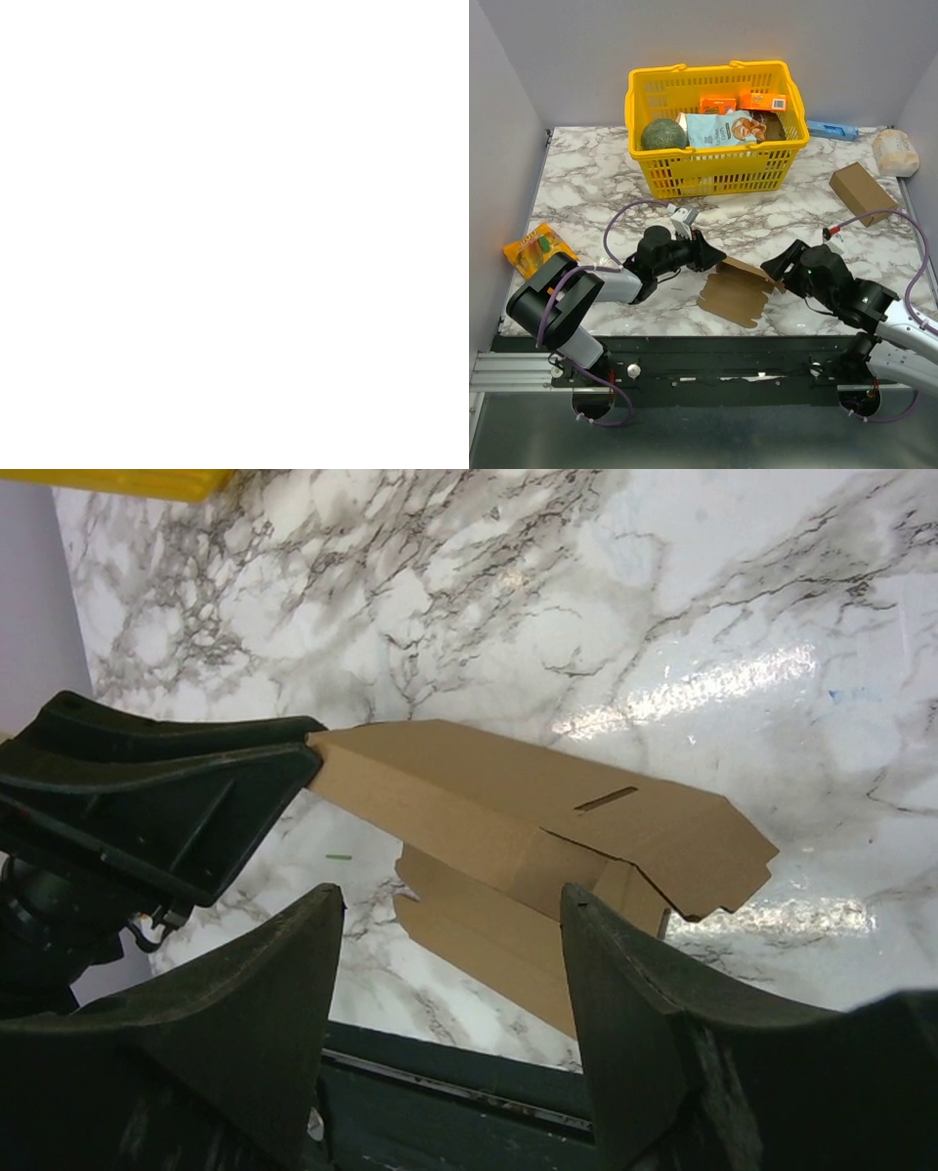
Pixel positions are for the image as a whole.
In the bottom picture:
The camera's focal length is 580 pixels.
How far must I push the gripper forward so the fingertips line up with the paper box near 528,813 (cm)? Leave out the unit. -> 4.0
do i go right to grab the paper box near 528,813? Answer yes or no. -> yes
